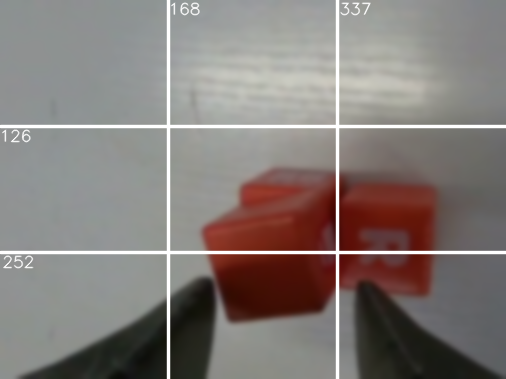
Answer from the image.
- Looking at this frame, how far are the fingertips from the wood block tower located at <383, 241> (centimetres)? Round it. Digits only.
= 4
